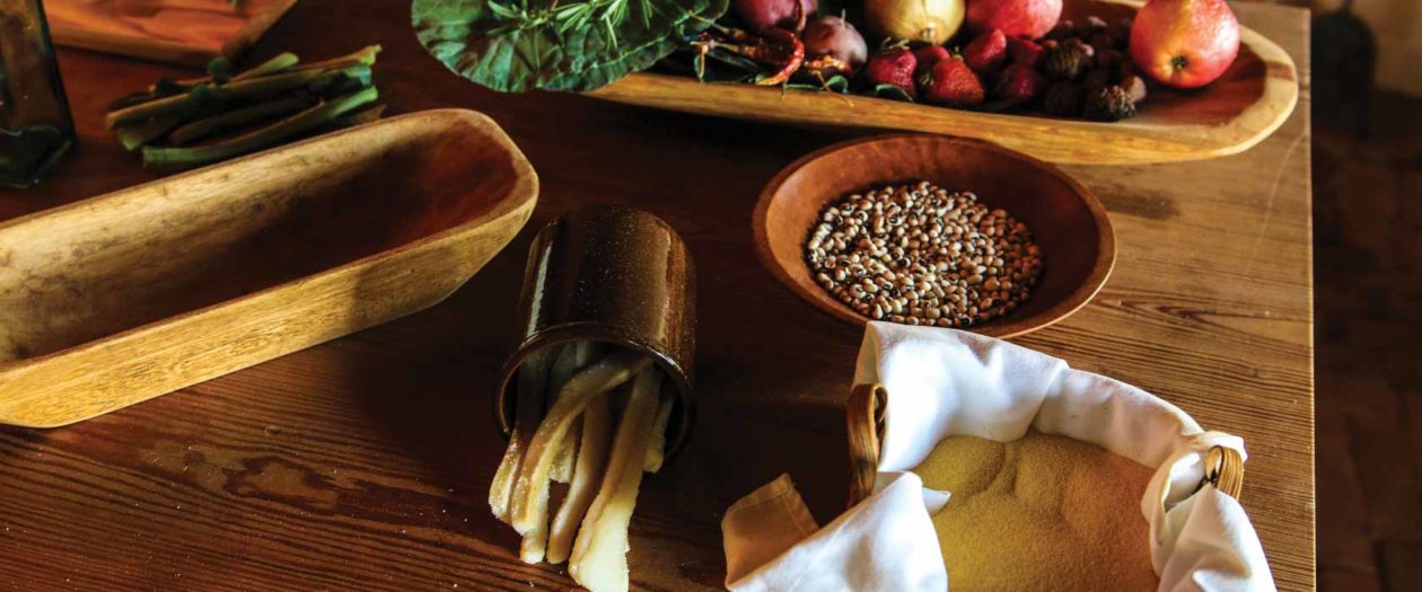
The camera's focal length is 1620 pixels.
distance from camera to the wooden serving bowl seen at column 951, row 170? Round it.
~40 inches

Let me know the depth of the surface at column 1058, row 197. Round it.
~39 inches

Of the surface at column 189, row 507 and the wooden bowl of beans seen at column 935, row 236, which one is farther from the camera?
the wooden bowl of beans seen at column 935, row 236

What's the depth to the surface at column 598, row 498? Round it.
~32 inches

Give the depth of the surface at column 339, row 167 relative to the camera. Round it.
~39 inches

